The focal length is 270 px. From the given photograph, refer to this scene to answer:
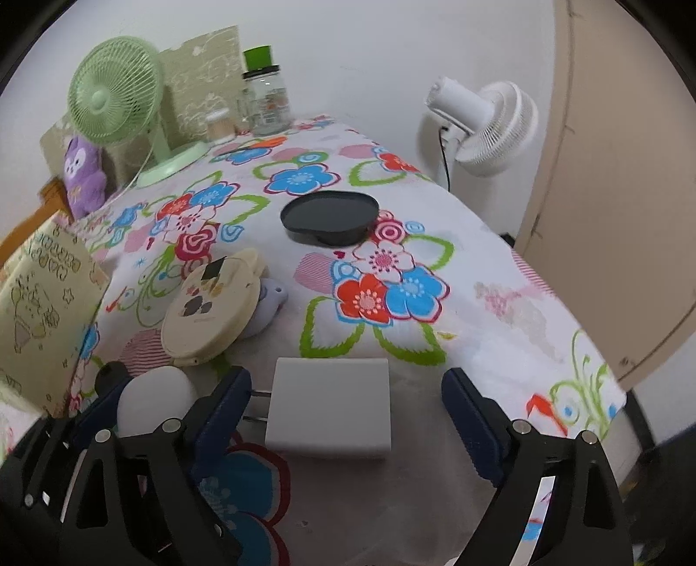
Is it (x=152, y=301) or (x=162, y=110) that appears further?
(x=162, y=110)

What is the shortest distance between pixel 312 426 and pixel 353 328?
64mm

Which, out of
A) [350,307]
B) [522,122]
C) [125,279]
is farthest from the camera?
[522,122]

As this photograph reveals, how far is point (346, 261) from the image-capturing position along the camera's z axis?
0.578 ft

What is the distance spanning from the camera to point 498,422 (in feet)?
0.229

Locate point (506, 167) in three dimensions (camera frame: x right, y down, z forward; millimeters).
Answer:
(370, -300, 480)

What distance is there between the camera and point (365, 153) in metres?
0.309

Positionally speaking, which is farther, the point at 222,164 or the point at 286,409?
the point at 222,164

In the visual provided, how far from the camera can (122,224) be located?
0.279 meters

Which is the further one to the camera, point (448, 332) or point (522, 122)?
point (522, 122)

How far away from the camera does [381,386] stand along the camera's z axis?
0.313 feet

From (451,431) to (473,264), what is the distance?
0.111 meters

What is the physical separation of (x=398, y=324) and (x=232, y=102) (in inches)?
24.79

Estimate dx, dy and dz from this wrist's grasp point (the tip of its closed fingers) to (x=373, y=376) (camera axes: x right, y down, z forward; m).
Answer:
(0.009, -0.007, -0.031)

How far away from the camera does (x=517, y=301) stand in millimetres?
142

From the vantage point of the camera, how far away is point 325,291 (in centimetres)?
15.9

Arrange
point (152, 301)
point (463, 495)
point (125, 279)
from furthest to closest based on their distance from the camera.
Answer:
point (125, 279)
point (152, 301)
point (463, 495)

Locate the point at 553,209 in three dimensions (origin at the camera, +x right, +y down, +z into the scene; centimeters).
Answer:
(86.8, -37.2, 82.5)

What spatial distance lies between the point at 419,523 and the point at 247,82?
602 millimetres

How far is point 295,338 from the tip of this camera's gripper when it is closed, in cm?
3.4

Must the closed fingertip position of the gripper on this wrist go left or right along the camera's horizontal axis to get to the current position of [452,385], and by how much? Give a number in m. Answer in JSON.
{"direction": "right", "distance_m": 0.042}

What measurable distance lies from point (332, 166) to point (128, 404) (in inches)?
11.68

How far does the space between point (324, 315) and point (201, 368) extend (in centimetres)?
7.7

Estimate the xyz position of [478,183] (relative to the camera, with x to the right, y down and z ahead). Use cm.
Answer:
(50.4, -43.7, 86.5)

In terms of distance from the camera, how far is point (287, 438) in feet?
0.274

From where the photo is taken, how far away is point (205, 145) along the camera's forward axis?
1.449 ft

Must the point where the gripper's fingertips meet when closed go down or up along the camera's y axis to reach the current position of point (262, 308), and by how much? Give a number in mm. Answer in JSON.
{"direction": "up", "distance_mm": 31}
